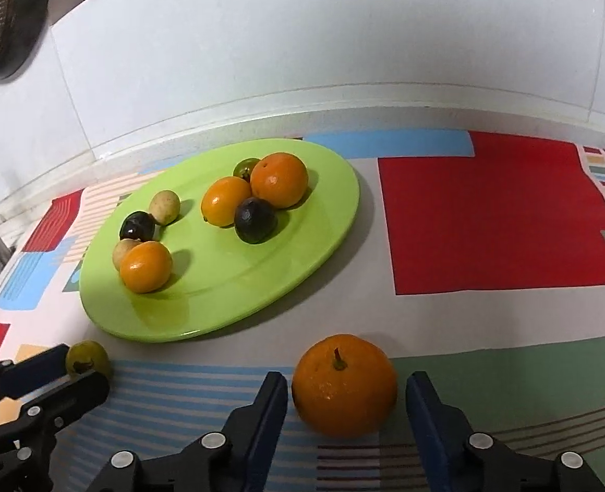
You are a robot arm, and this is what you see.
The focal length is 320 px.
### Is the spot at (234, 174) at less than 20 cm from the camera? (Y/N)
N

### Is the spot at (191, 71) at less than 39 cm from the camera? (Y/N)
Y

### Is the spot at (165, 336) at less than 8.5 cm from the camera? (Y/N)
N

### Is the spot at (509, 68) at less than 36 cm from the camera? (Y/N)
Y

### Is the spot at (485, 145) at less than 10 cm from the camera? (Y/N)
N

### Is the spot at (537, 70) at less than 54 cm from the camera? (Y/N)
Y

